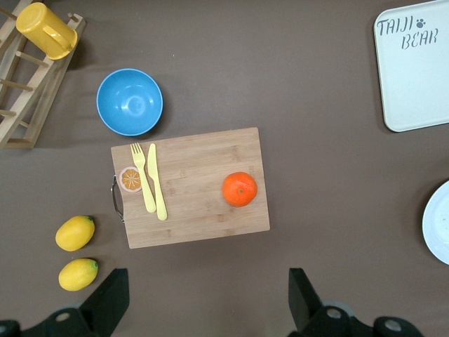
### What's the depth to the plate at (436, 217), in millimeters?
Depth: 641 mm.

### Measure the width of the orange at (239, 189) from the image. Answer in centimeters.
I'd say 7.0 cm.

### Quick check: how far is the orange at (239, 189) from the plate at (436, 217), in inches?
My estimate is 19.1 in.

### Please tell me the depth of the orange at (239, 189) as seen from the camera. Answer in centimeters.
I'd estimate 55.6 cm.

